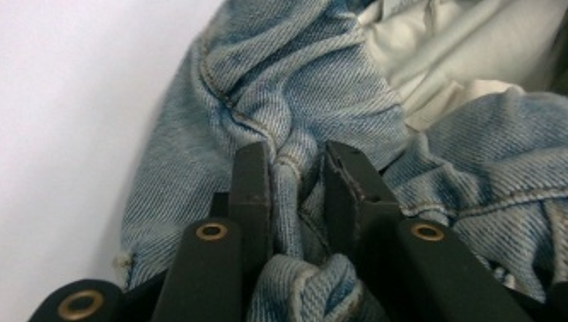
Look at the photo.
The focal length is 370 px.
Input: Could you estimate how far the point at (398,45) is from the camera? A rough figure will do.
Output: 17 centimetres
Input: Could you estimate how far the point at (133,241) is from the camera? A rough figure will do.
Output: 10 centimetres
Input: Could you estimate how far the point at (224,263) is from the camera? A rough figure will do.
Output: 6 centimetres
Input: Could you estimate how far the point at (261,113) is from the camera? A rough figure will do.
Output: 12 centimetres
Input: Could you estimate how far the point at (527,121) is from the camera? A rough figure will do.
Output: 11 centimetres
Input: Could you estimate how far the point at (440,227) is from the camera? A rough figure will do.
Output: 7 centimetres
